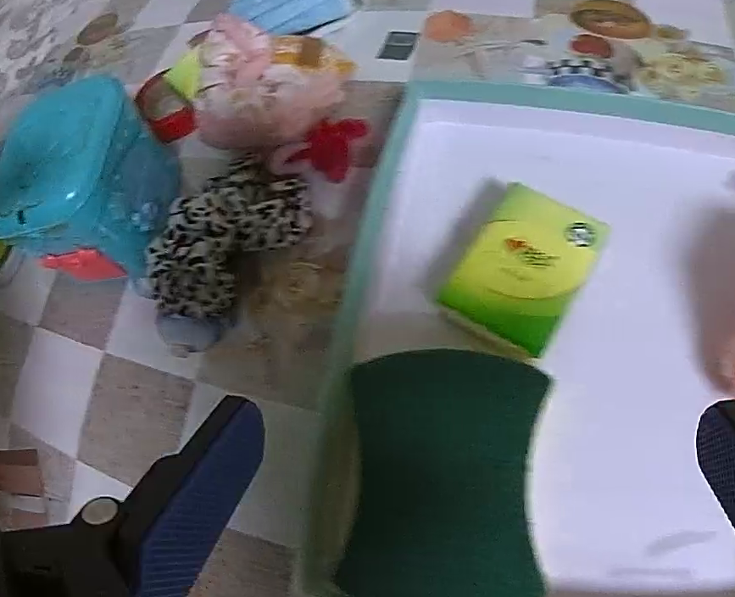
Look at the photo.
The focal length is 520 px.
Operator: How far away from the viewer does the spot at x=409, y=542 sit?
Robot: 6.5 in.
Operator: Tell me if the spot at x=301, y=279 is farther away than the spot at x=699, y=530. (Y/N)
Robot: Y.
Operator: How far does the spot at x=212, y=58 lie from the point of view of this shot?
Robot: 9.8 in.
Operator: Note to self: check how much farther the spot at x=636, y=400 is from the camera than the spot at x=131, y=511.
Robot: 4.5 in.
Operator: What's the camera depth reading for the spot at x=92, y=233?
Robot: 8.5 in.
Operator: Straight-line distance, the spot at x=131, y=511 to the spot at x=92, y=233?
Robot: 7.0 in.
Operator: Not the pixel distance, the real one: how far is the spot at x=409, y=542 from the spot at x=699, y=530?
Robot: 4.6 in.
